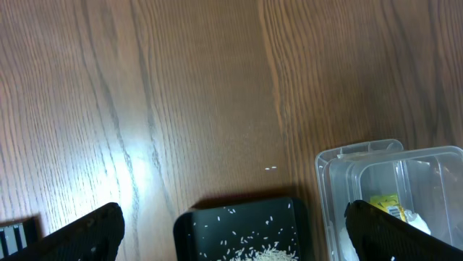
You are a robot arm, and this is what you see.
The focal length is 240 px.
The lateral and vertical move bringing the gripper in line with the black tray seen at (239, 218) is 0 inches to the right and 8 inches down.
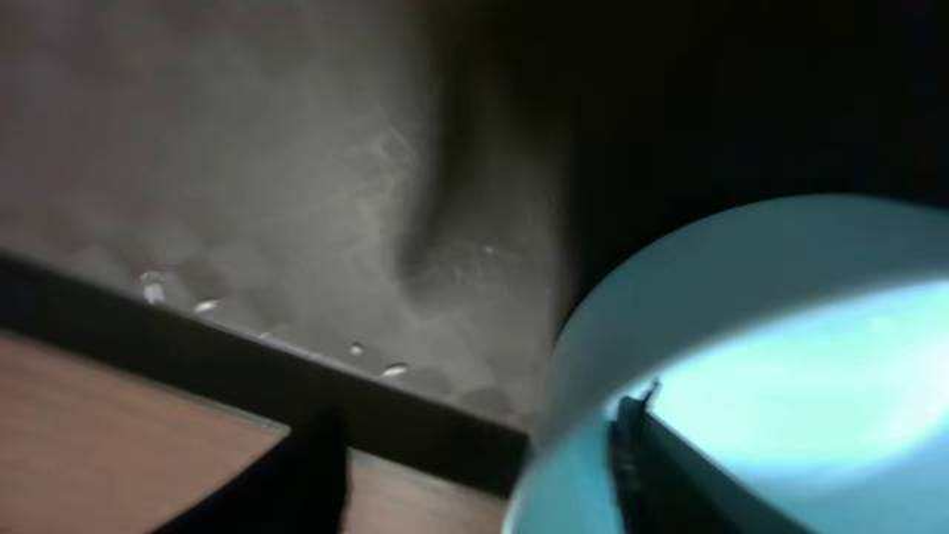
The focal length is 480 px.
The lateral and vertical move bringing the gripper in line with the brown tray seen at (224, 178) is 2 inches to the left and 2 inches up.
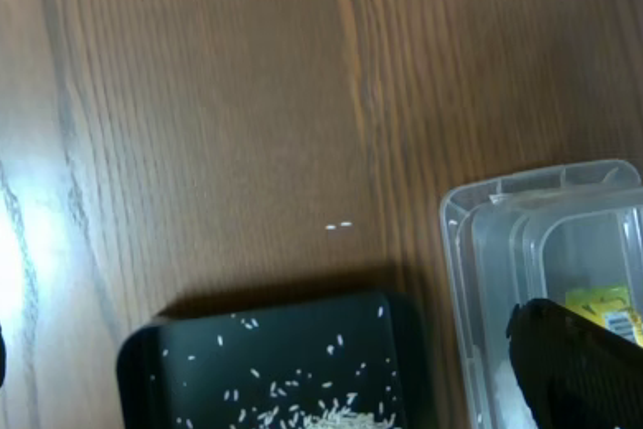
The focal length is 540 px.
The lateral and vertical move bringing the gripper in line with the black tray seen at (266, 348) is 0 inches to the right and 8 inches down.
